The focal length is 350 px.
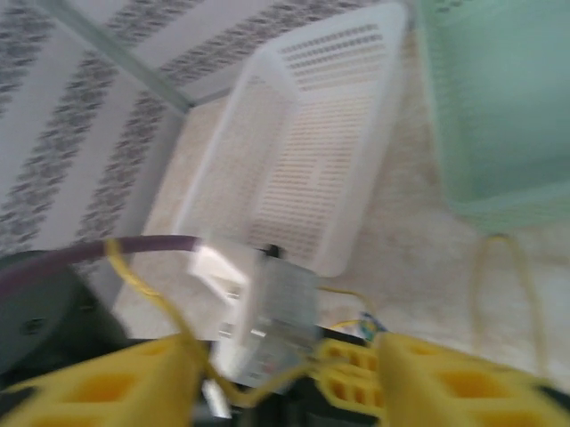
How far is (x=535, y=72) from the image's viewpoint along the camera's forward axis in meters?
0.369

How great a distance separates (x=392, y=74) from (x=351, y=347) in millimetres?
305

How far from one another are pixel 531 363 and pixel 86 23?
0.906 m

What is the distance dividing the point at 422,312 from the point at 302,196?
0.754 feet

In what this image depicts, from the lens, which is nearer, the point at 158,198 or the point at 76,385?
the point at 76,385

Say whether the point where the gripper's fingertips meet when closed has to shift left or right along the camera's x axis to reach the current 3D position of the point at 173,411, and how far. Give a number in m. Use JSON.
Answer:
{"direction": "left", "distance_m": 0.024}

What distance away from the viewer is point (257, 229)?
21.01 inches

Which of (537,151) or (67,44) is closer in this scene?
(537,151)

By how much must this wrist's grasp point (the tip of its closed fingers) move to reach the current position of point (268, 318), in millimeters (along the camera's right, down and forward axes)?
(-7, 1, 33)

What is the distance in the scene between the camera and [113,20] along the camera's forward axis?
704mm

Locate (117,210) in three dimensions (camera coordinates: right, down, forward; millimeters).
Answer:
(-376, -15, 780)

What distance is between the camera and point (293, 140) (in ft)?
1.859

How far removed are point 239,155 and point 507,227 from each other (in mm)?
374

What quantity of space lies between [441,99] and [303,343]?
322 millimetres

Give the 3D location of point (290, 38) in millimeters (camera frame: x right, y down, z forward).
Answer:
(8, -263, 512)

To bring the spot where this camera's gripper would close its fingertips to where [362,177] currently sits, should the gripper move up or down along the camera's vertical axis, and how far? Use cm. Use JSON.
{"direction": "up", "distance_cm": 7.9}

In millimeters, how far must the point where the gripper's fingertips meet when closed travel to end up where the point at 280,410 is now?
91

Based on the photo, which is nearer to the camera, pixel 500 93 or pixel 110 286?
pixel 500 93

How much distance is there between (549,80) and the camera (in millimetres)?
358

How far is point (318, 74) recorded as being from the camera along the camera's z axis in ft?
1.787

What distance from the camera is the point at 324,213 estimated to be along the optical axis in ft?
1.530

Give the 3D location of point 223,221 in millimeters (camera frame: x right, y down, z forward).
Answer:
(-92, 7, 530)

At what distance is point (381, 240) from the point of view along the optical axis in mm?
406

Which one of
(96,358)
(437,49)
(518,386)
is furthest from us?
(437,49)

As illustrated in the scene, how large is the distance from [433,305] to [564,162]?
179 millimetres

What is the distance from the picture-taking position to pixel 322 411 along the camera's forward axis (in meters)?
0.162

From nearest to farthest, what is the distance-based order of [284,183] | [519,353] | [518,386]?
[518,386] < [519,353] < [284,183]
